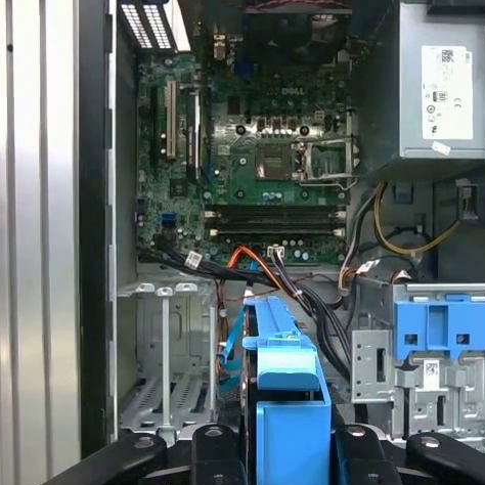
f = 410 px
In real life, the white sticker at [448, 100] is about 3 inches long.
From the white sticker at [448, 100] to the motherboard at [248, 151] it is 9 inches.
